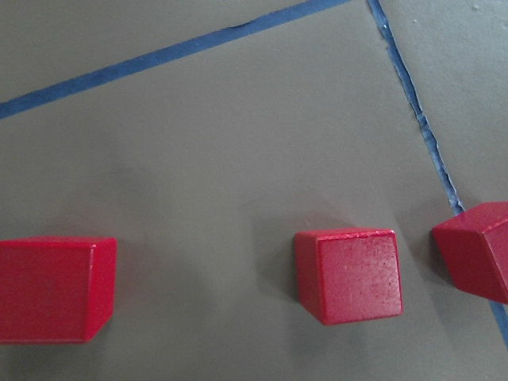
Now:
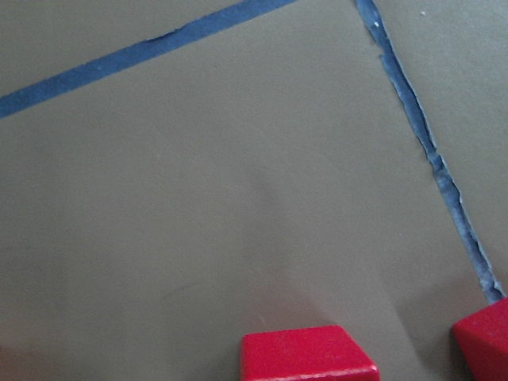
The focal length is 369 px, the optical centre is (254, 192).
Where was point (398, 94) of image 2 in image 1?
[398, 74]
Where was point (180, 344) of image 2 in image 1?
[252, 238]
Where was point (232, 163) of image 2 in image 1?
[288, 115]
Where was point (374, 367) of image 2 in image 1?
[391, 230]
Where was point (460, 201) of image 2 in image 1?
[437, 147]
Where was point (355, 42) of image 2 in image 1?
[370, 37]
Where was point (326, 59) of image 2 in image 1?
[351, 48]
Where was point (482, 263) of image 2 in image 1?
[451, 188]
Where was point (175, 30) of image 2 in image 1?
[250, 21]
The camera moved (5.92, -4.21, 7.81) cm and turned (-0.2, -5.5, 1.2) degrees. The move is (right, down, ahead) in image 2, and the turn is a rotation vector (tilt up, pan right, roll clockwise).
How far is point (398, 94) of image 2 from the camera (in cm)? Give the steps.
Same point in image 1: (398, 74)
Lens distortion: small
With the camera's turn undone = (398, 74) rotated by (0.2, 5.5, -1.2) degrees = (438, 64)
Disparity in x = 438 - 398 = 40 px
Pixels from centre = 438 - 254 = 184 px
Depth = (focal length * move right - pixels from centre * move ahead) / disparity = (369 * 5.92 - 184 * 7.81) / 40 = (2184.48 - 1437.04) / 40 = 747.44 / 40 = 18.7 cm
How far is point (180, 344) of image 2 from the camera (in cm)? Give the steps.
Same point in image 1: (252, 238)
Lens distortion: small
With the camera's turn undone = (252, 238) rotated by (0.2, 5.5, -1.2) degrees = (288, 237)
Disparity in x = 288 - 180 = 108 px
Pixels from centre = 288 - 254 = 34 px
Depth = (focal length * move right - pixels from centre * move ahead) / disparity = (369 * 5.92 - 34 * 7.81) / 108 = (2184.48 - 265.54) / 108 = 1918.94 / 108 = 17.8 cm
